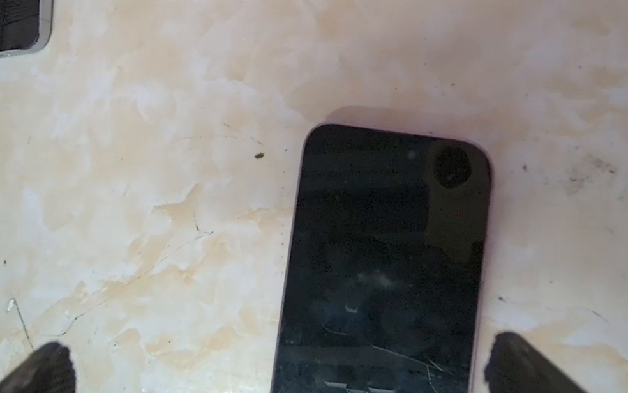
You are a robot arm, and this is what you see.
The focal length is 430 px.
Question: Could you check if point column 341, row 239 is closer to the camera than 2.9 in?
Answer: nope

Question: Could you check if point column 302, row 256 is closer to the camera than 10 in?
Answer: yep

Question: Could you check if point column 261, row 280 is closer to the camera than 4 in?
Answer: nope

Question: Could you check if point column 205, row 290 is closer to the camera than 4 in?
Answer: nope

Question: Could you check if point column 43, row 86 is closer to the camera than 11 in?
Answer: yep

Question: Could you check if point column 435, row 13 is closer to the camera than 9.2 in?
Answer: yep

